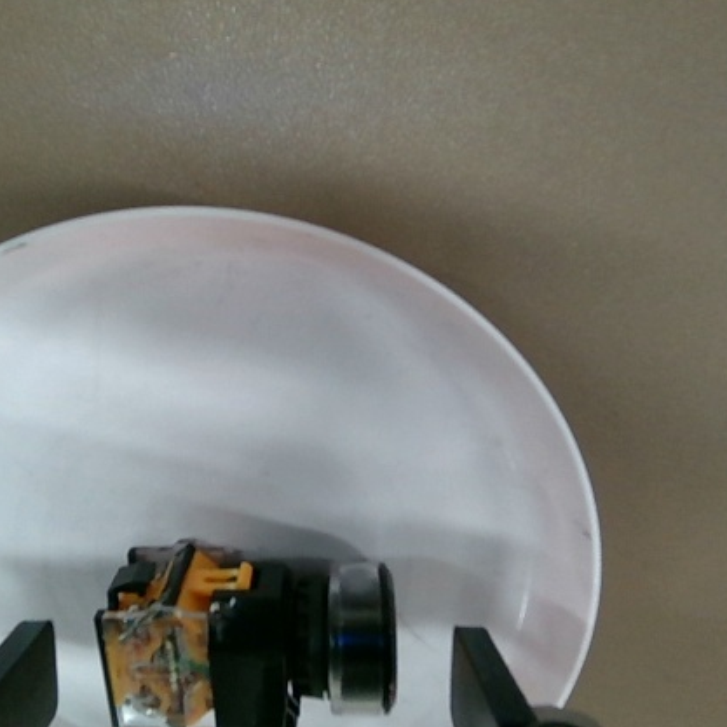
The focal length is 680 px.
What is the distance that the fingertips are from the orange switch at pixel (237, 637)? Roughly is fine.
2 cm
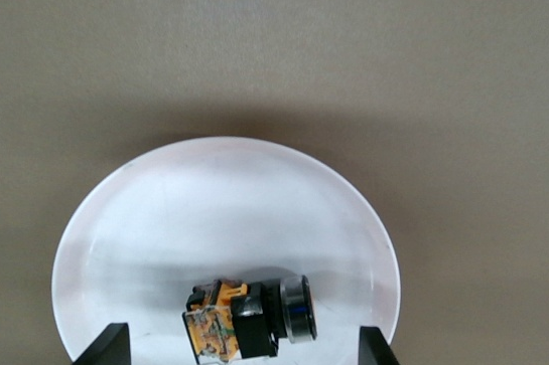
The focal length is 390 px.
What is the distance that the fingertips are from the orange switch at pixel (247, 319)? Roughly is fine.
3 cm
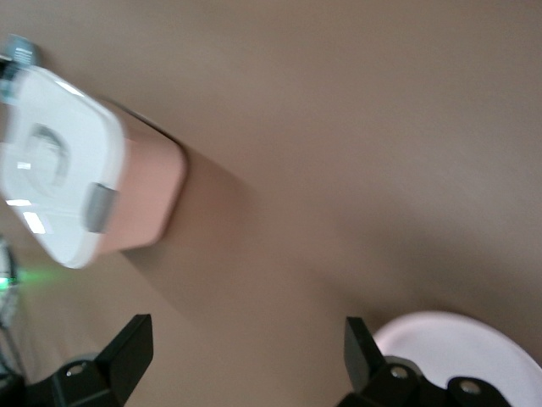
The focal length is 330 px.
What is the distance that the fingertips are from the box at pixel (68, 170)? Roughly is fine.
45 cm
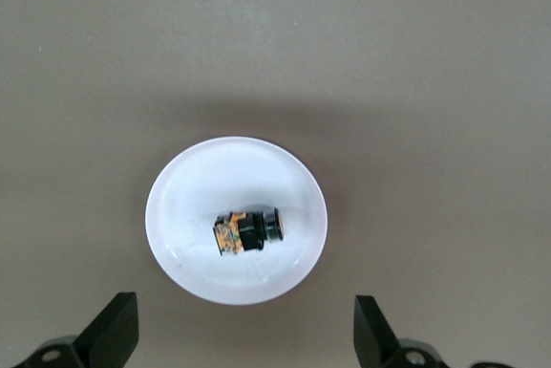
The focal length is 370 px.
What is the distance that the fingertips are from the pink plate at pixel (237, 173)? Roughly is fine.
22 cm
